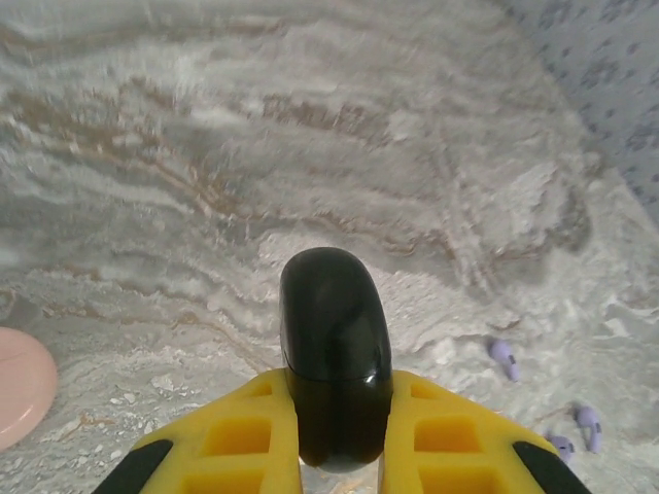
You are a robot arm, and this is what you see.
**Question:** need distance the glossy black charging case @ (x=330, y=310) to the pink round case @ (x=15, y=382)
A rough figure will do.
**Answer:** 16 centimeters

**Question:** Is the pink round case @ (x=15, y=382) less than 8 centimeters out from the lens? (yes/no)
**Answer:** no

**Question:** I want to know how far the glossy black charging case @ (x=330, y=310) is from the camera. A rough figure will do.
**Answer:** 8 centimeters

